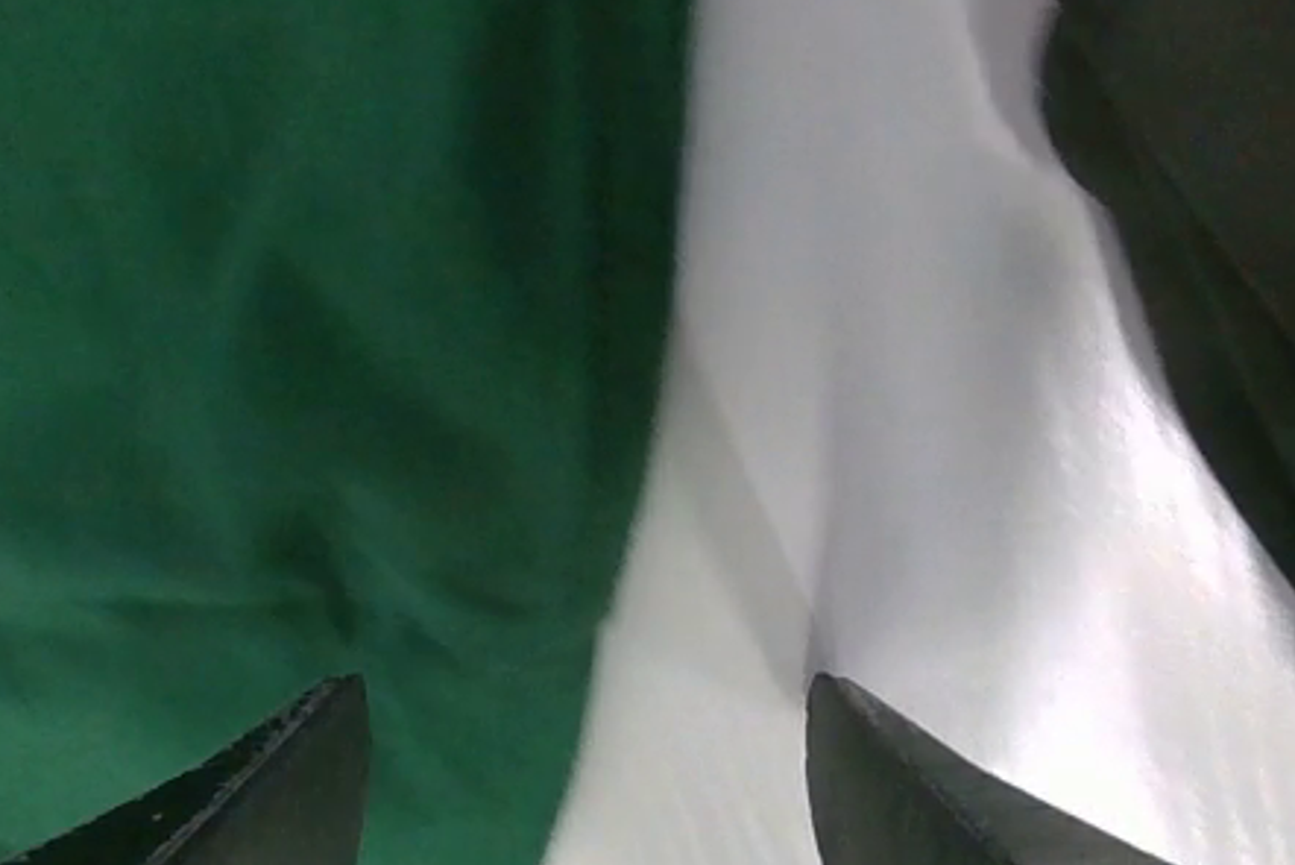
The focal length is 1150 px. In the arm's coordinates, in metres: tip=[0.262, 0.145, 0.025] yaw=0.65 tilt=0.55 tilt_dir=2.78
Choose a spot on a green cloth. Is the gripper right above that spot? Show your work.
Green cloth: at (159, 247)
Where the gripper would land: (605, 646)
Error right in the picture ≈ -0.059 m
Error up in the picture ≈ 0.053 m
Picture right, in the arm's axes = (cos(yaw), sin(yaw)) = (cos(0.65), sin(0.65)) = (0.796, 0.605)
Picture up, in the arm's axes = (-sin(yaw), cos(yaw)) = (-0.605, 0.796)
Move = error right × picture right + error up × picture up = -0.059 × (0.796, 0.605) + 0.053 × (-0.605, 0.796) = (-0.079, 0.006) m
Goal = tip + move = (0.262, 0.145) + (-0.079, 0.006) = (0.183, 0.151) m
Distance to move = √((-0.079)² + 0.006²) = 0.079 m
Lined up (within 0.02 m)? 0.079 ≥ 0.02, so no
